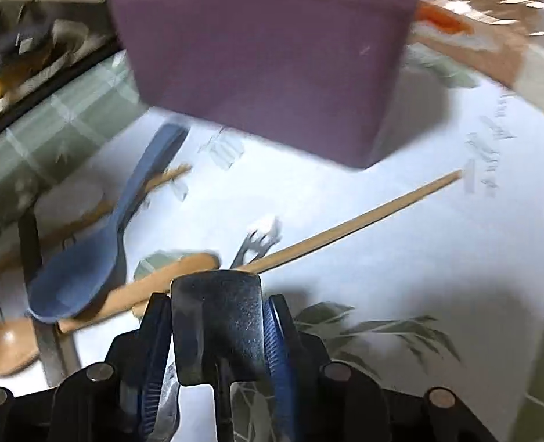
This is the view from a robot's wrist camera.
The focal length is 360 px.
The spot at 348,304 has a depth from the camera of 0.164 m.
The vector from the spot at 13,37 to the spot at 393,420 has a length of 0.455 m.
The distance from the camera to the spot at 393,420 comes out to 0.072 m.
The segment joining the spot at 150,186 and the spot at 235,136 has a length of 0.065 m.
